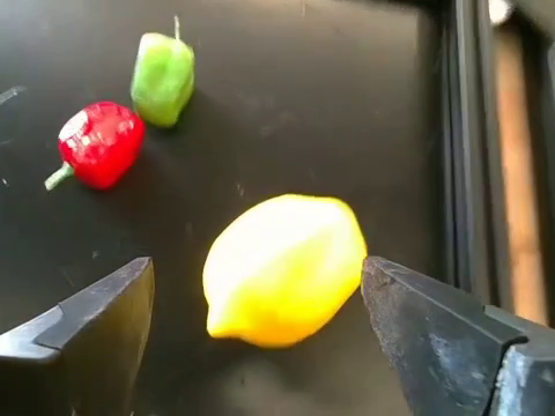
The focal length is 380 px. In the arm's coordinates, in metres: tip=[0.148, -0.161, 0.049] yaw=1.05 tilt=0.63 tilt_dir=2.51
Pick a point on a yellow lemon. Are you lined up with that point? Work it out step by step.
Yellow lemon: pixel (287, 268)
Where the gripper would land if lowered straight down: (256, 277)
Gap right in the picture: about 0.010 m
Gap up in the picture: about 0.003 m
Picture right, in the arm's axes = (cos(yaw), sin(yaw)) = (cos(1.05), sin(1.05)) = (0.498, 0.867)
Picture up, in the arm's axes = (-sin(yaw), cos(yaw)) = (-0.867, 0.498)
Move = gap right * picture right + gap up * picture up = 0.010 * (0.498, 0.867) + 0.003 * (-0.867, 0.498) = (0.002, 0.010) m
Goal = tip + move = (0.148, -0.161) + (0.002, 0.010) = (0.150, -0.151) m
Length of the move = sqrt(0.002^2 + 0.010^2) = 0.010 m
Lined up (within 0.02 m)? 0.010 < 0.02, so yes
